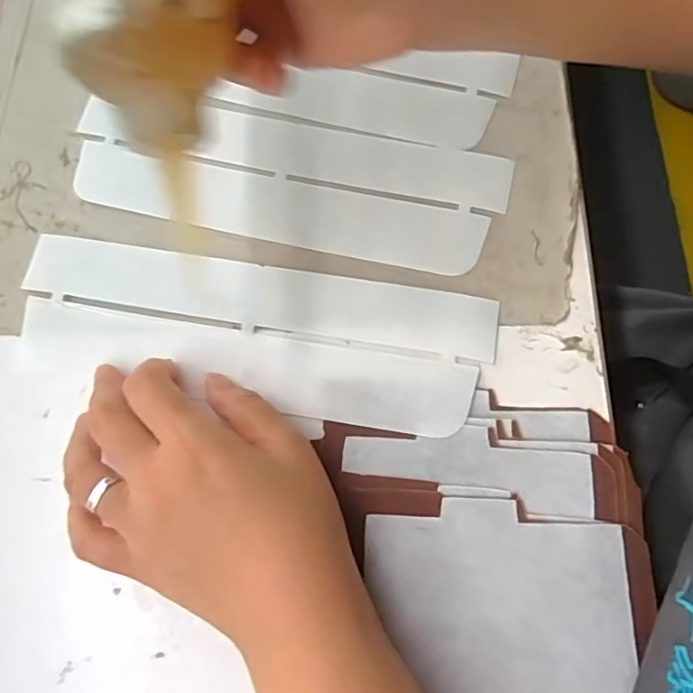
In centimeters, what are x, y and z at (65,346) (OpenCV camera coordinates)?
(-13.4, 0.0, 26.3)

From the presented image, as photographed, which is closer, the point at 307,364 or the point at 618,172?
the point at 307,364

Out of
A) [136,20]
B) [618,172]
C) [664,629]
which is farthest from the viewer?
[618,172]

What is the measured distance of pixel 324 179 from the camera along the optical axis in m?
0.286

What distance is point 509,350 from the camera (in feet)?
0.844

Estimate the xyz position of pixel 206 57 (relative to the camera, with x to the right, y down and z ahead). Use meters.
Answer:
(-0.045, -0.092, 0.176)

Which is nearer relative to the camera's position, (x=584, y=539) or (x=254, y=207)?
(x=584, y=539)

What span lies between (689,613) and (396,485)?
110mm

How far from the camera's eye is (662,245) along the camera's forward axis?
1187 millimetres

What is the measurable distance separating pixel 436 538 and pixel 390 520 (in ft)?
0.066

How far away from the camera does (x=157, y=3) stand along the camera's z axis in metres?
0.159

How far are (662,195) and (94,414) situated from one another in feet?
3.968

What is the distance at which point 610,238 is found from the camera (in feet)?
3.972

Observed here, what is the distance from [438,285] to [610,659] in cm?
16.8

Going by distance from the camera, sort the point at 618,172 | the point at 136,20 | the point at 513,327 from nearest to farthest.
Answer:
the point at 136,20, the point at 513,327, the point at 618,172

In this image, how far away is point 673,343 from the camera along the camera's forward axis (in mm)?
406

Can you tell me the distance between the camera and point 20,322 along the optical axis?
26.9 cm

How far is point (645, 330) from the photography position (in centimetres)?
41.6

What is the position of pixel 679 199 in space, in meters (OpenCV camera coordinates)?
(0.677, -0.298, 1.120)

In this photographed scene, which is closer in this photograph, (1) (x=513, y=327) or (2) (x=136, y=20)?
(2) (x=136, y=20)

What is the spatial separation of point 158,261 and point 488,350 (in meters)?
0.165

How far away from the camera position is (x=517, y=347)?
25.7cm

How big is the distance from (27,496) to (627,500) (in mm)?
261
